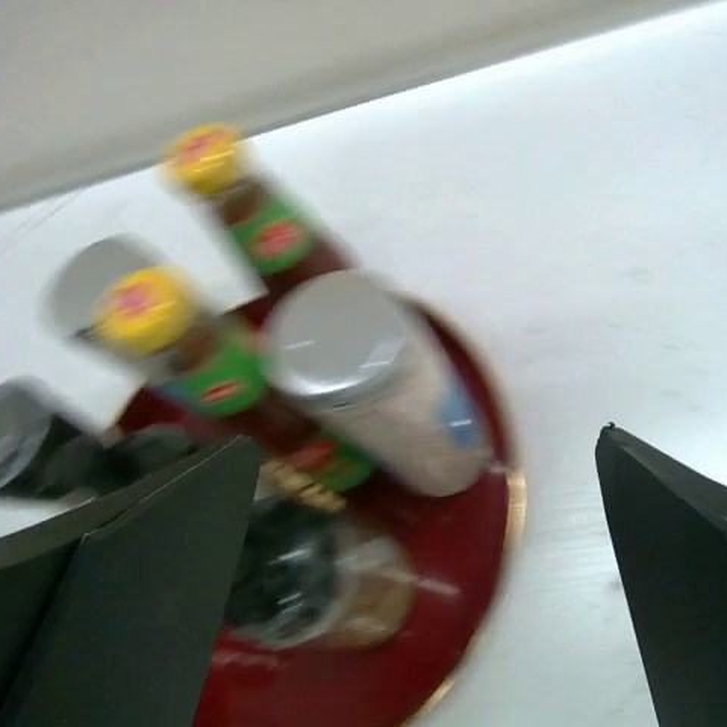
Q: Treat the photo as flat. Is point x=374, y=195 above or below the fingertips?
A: In the photo, point x=374, y=195 is above the fingertips.
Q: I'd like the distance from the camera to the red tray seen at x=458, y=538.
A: That's 0.334 meters.
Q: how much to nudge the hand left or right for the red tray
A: Approximately 0.013 meters right.
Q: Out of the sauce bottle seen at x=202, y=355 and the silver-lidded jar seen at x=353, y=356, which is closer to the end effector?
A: the silver-lidded jar
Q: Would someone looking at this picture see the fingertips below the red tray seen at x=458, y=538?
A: No.
